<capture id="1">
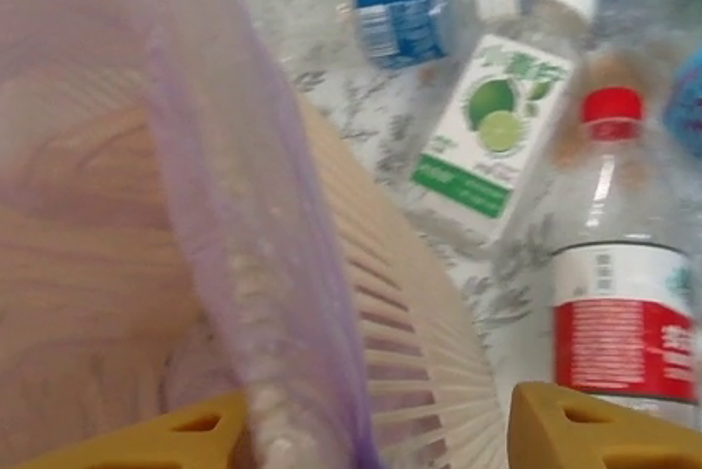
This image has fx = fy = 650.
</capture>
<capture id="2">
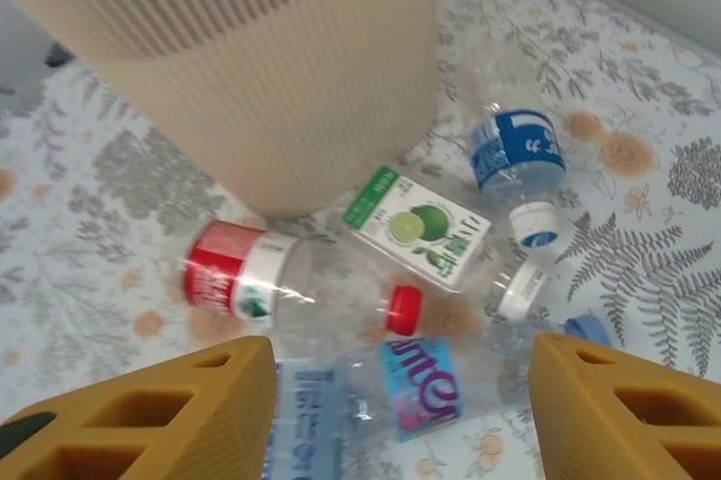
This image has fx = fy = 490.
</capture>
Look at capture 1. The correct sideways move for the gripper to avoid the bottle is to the left.
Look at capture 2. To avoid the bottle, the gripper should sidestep left.
